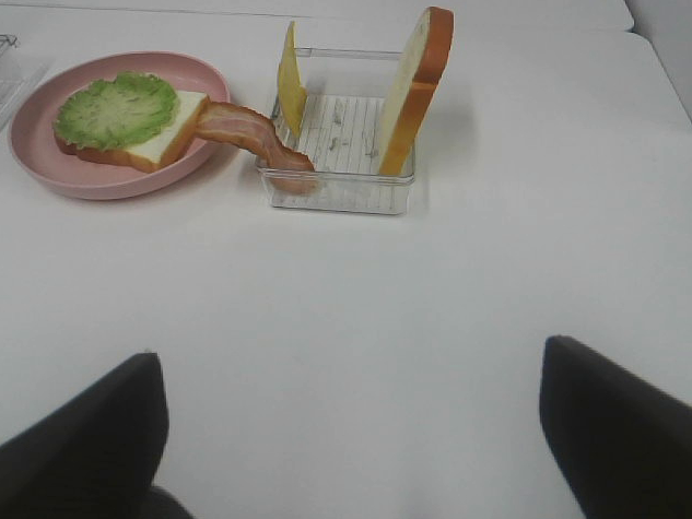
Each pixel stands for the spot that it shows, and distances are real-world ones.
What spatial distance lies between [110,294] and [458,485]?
0.282 metres

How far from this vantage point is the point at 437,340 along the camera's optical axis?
1.275 ft

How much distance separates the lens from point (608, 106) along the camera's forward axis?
0.550m

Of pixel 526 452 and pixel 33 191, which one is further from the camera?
pixel 33 191

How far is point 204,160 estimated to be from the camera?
495 millimetres

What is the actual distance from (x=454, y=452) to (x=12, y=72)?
61.3cm

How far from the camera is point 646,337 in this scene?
388 millimetres

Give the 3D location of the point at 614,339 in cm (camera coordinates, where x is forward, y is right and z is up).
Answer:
(38.7, 18.7, -5.5)

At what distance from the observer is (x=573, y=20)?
654mm

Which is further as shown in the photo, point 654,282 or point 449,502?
point 654,282

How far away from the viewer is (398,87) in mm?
465

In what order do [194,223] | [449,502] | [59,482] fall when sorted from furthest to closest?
[194,223] > [449,502] > [59,482]

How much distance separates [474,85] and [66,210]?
418mm

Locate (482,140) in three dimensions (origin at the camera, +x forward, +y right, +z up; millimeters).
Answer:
(523, 131, 115)

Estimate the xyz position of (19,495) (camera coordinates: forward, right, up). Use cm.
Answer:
(7.0, -4.1, -3.0)

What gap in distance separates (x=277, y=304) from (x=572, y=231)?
9.71 inches

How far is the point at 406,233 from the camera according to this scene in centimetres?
45.2

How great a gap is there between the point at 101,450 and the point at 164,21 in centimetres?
69.4

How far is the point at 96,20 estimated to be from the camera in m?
0.681

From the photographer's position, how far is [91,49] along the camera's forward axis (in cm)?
63.8

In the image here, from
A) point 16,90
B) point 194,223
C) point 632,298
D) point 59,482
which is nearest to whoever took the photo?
point 59,482

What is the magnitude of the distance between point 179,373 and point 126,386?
0.291 meters

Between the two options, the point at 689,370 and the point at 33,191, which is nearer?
the point at 689,370
